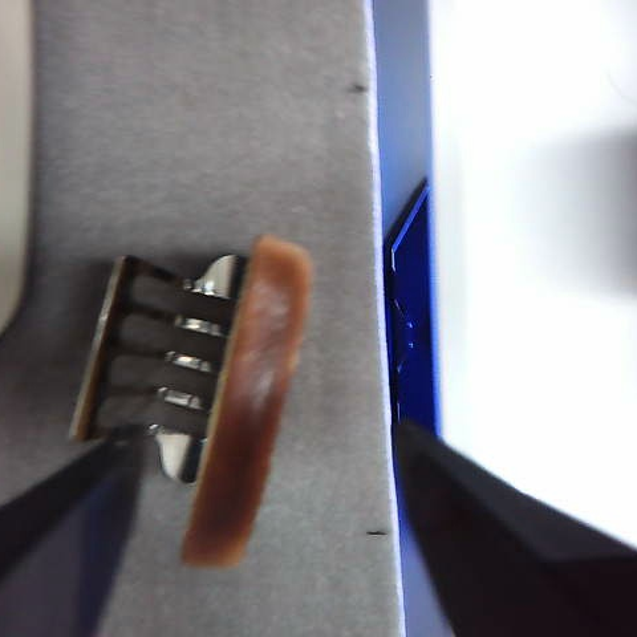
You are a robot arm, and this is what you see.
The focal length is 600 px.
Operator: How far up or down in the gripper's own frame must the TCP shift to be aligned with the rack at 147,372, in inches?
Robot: down by 2.5
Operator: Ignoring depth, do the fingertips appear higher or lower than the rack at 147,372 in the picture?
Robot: lower
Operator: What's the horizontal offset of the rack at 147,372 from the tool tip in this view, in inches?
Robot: left by 2.5
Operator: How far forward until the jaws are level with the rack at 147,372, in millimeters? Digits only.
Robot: 177
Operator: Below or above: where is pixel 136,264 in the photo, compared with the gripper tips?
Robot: above
